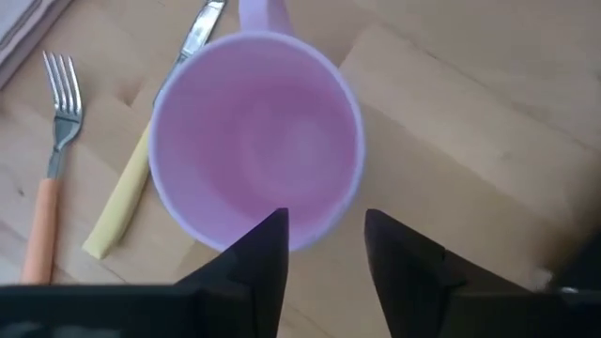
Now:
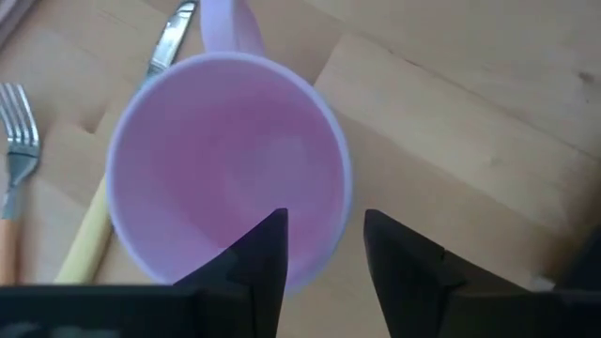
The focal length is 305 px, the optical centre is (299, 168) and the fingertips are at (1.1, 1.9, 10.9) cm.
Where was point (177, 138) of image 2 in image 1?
[208, 111]
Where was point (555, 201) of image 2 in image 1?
[562, 198]
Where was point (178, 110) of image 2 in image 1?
[212, 86]
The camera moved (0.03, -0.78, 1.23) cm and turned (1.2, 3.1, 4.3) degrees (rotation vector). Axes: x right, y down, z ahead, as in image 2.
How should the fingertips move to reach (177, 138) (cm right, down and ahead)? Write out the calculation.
Same point in image 1: (208, 111)
Lens distortion: small
Without the rotation = (208, 111) rotated by (-1.2, -3.1, -4.3) degrees = (186, 124)
Disparity in y = 124 - 138 = -14 px
Pixels from centre = 124 - 168 = -44 px
Depth = (focal length * move down - pixels from centre * move ahead) / disparity = (305 * (-0.78) - (-44) * 1.23) / (-14) = (-237.9 - (-54.12)) / (-14) = -183.78 / (-14) = 13.1 cm
Right of the camera = (x - centre x) * depth / focal length = (177 - 299) * 13.1 / 305 = -5.2 cm
Down from the camera = (y - centre y) * depth / focal length = (138 - 168) * 13.1 / 305 = -1.3 cm
Offset = (right, down, depth) - fingertips = (-5.2, -1.3, 13.1) - (1.1, 1.9, 10.9) = (-6.3, -3.2, 2.2) cm
Between the fingers? no
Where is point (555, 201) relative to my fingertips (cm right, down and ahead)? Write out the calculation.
Same point in image 1: (562, 198)
Lens distortion: small
Without the rotation = (562, 198) rotated by (-1.2, -3.1, -4.3) degrees = (537, 185)
Disparity in x = 537 - 555 = -18 px
Pixels from centre = 537 - 299 = 238 px
Depth = (focal length * move right - pixels from centre * move ahead) / disparity = (305 * 0.03 - 238 * 1.23) / (-18) = (9.15 - 292.74) / (-18) = -283.59 / (-18) = 15.8 cm
Right of the camera ~ 13.5 cm
Down from the camera ~ 1.8 cm
Offset = (right, down, depth) - fingertips = (13.5, 1.8, 15.8) - (1.1, 1.9, 10.9) = (12.4, -0.1, 4.9) cm
Between the fingers? no
